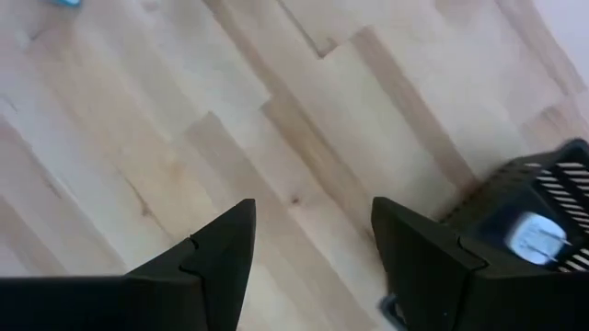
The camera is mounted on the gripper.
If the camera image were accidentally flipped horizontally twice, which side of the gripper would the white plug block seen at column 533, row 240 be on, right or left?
right
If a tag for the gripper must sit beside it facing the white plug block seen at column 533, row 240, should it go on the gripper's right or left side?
right
